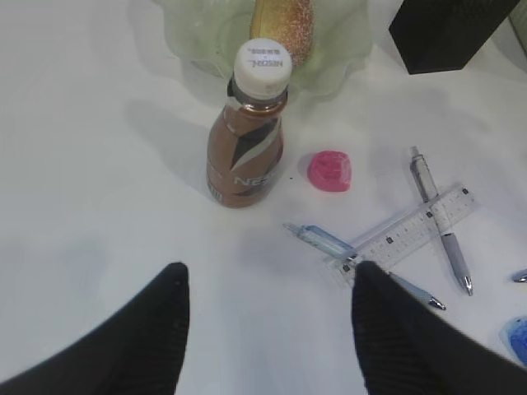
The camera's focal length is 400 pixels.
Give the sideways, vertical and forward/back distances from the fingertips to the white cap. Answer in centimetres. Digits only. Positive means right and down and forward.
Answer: -0.4, -5.4, +13.0
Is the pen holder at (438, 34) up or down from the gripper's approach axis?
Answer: up
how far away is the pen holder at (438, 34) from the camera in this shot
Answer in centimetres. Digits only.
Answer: 41.5
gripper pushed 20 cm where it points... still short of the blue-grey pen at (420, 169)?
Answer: Yes.
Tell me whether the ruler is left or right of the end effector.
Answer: right
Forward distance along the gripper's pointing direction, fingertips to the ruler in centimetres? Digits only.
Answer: 22.0
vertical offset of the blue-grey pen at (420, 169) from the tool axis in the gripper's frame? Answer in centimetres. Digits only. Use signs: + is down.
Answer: +5.7
